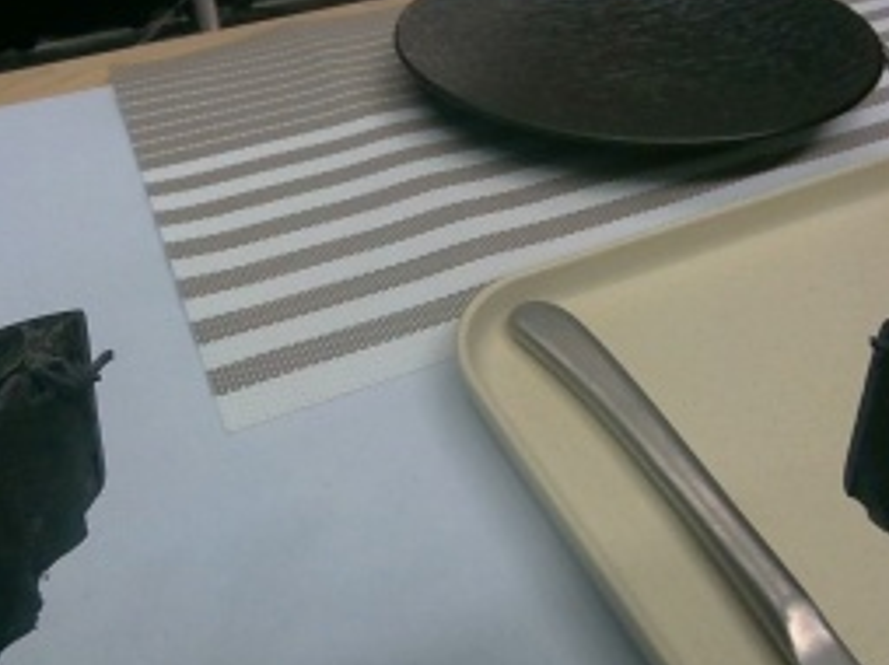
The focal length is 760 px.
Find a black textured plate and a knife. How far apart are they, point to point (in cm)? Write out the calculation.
Black textured plate: at (617, 47), depth ≈ 36.1 cm
Knife: at (554, 337), depth ≈ 21.7 cm
Difference in the image plane ≈ 14.6 cm
Depth difference = 36.1 - 21.7 = 14.4 cm
Total distance = sqrt(difference in the image plane^2 + depth difference^2) = sqrt(14.6^2 + 14.4^2) = 20.5 cm
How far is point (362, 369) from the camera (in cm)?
22.2
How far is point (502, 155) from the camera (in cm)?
30.7
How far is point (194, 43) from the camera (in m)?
0.46
